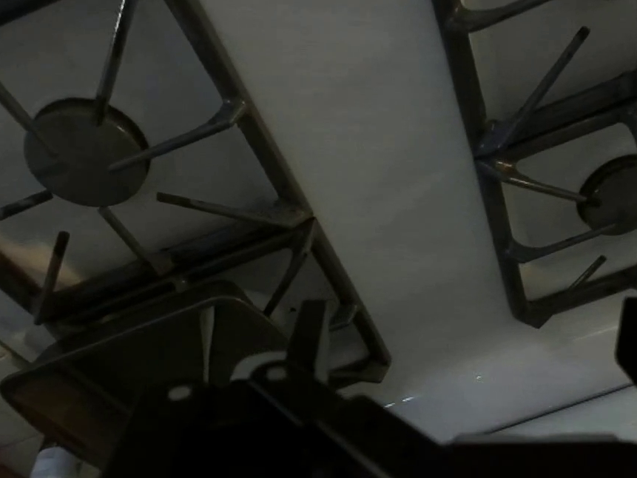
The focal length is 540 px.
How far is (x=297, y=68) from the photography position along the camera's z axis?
1.302 ft

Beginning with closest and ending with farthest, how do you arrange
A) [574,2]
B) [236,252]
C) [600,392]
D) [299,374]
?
1. [299,374]
2. [574,2]
3. [236,252]
4. [600,392]

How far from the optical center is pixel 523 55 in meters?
0.398

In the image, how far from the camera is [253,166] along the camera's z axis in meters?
0.444

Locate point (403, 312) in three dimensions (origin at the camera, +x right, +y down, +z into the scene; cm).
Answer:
(9.0, 7.8, 56.6)

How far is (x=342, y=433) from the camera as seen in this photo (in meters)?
0.088

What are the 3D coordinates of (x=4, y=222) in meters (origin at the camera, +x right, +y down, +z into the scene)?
(-0.245, -0.013, 0.455)

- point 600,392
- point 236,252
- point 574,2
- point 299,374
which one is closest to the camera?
point 299,374

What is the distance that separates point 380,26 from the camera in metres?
0.380

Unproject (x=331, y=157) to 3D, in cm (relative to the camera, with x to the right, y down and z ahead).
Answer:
(1.1, -6.6, 44.4)

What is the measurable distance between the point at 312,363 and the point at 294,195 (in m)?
0.340

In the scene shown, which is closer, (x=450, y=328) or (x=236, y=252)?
(x=236, y=252)

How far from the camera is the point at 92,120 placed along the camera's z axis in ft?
1.308

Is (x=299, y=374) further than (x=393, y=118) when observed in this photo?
No

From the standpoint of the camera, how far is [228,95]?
403mm

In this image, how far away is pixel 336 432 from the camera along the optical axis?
0.290 feet

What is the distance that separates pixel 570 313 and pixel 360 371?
243mm

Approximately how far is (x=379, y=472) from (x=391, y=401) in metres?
0.571

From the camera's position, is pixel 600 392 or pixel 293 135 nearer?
pixel 293 135

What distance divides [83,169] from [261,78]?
0.483 feet

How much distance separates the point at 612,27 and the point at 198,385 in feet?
1.349

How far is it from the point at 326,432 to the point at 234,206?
0.387 metres

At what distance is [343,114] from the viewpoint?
421mm
